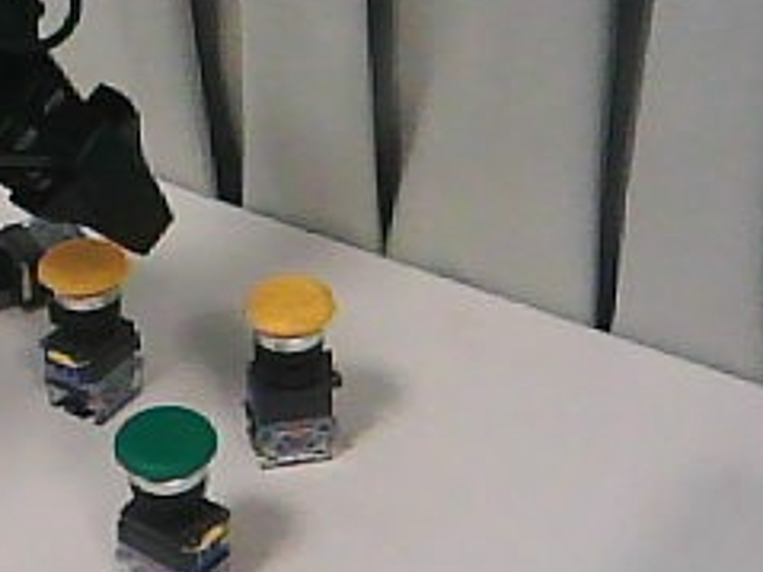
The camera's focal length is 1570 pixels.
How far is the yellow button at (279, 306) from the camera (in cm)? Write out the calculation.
Actual size ≈ 3.5 cm
Endpoints: (247, 306), (333, 306)
Size in pixels = 333 - 247 = 86 px
Depth = focal length · actual size / size in pixels = 1570 · 3.5 / 86 = 63.9 cm
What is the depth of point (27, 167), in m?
0.57
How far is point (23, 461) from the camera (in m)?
0.68
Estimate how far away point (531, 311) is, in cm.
76.5
